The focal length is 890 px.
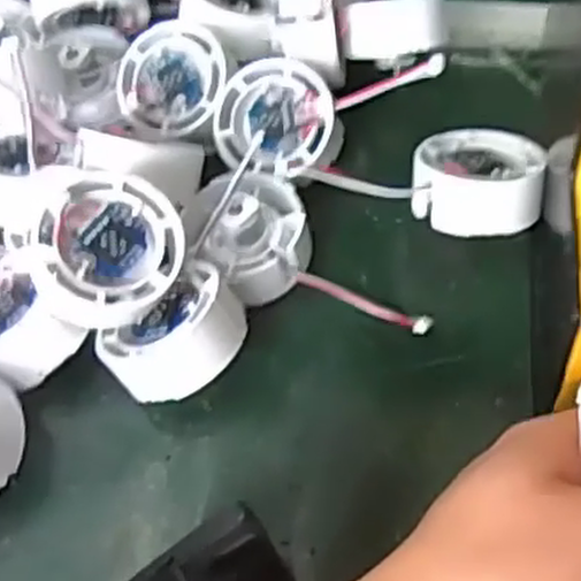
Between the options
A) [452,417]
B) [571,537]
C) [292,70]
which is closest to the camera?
[571,537]

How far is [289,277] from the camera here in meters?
0.38

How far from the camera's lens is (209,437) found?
35.1 centimetres

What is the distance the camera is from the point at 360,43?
1.418 ft

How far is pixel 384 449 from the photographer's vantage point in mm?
336

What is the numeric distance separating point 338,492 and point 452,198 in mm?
126

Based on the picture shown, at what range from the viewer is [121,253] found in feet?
1.10

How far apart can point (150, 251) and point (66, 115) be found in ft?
0.39

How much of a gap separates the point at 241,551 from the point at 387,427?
0.10 m

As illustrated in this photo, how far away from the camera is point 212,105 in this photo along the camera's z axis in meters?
0.41

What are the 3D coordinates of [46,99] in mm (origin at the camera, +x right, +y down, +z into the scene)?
(-106, -83, 397)

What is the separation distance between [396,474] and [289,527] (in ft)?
0.14

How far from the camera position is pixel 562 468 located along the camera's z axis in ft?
0.82

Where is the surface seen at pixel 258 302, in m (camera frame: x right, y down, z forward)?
(-0.013, 0.005, 0.371)

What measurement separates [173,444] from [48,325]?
0.07 meters

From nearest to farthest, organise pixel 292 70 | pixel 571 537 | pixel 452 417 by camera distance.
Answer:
pixel 571 537 → pixel 452 417 → pixel 292 70

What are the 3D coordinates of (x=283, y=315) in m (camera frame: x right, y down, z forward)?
(-0.002, 0.011, 0.373)

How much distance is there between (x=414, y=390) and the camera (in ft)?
1.14

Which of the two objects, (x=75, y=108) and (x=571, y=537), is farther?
(x=75, y=108)

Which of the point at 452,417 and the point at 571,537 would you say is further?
the point at 452,417

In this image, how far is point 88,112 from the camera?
426mm

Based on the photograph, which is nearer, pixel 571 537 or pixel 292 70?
pixel 571 537

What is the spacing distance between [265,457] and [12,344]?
0.345 ft
